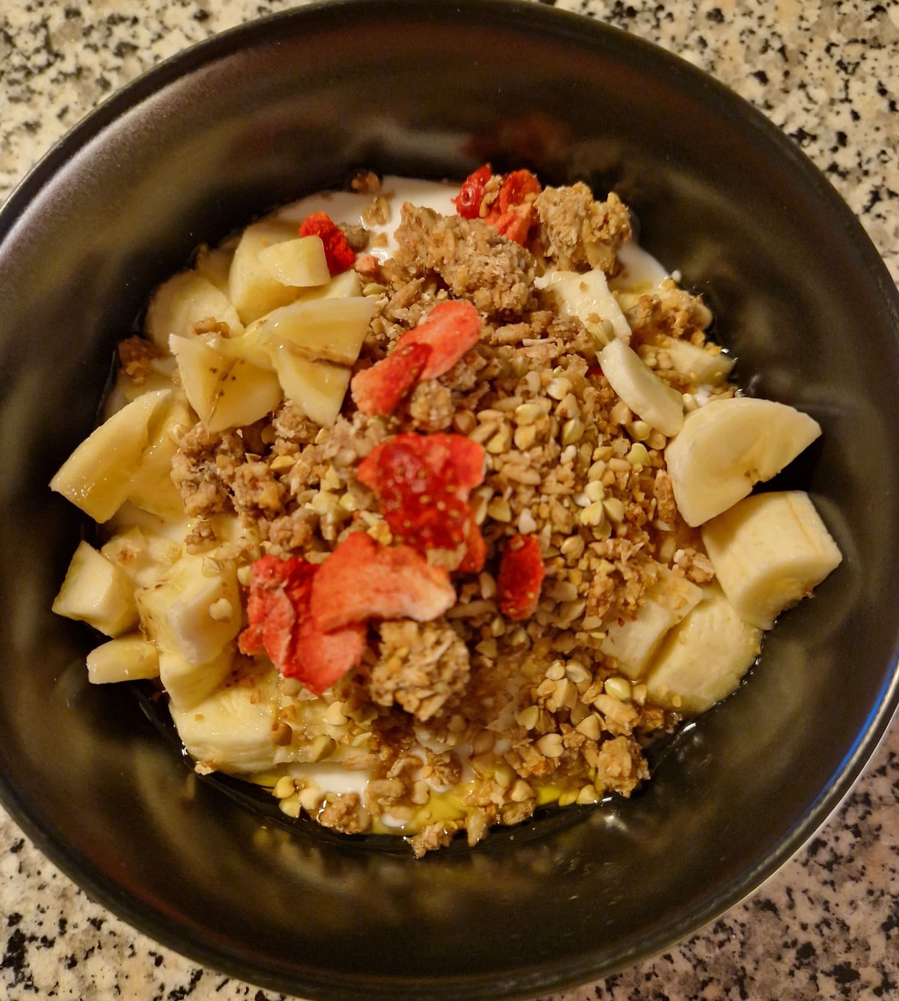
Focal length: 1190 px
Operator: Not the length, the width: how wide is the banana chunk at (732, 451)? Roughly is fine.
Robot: 28 mm
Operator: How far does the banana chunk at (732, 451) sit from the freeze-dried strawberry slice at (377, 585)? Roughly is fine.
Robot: 75 mm
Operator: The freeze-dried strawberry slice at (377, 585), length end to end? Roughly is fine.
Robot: 24 mm
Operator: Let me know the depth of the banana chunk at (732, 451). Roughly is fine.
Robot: 228 mm
